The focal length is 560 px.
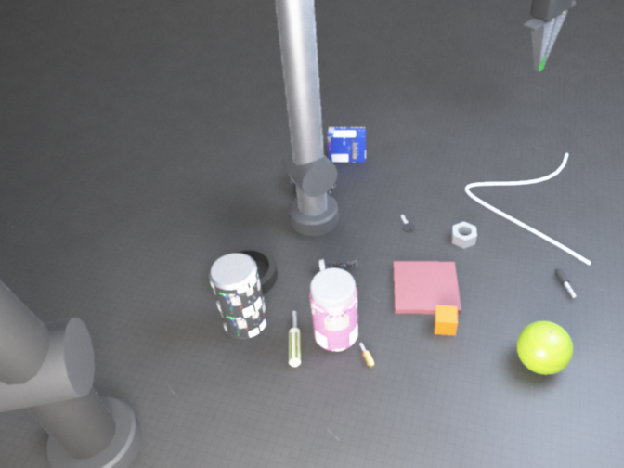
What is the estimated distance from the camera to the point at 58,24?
66.57 inches

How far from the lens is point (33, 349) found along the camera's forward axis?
0.538 meters

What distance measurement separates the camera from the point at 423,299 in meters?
0.849

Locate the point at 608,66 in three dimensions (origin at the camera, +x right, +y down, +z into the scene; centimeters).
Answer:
(71.7, -40.5, 131.5)

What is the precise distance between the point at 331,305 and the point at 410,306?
16.9cm

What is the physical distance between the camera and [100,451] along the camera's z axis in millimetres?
690

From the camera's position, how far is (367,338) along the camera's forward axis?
0.818 meters

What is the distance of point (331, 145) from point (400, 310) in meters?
0.399

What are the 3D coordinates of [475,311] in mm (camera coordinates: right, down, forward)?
(250, 118, 837)

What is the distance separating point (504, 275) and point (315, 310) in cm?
33.3

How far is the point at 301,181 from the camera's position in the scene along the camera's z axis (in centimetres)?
88.7

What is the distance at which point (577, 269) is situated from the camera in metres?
0.879

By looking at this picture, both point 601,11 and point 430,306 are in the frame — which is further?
point 601,11

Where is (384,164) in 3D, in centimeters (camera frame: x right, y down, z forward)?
(14.6, -13.8, 110.6)

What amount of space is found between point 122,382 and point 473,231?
1.949ft

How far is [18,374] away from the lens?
1.778ft

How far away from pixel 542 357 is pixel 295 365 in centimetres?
33.3

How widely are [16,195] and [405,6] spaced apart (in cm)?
116.2

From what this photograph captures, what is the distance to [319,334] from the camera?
0.787 m
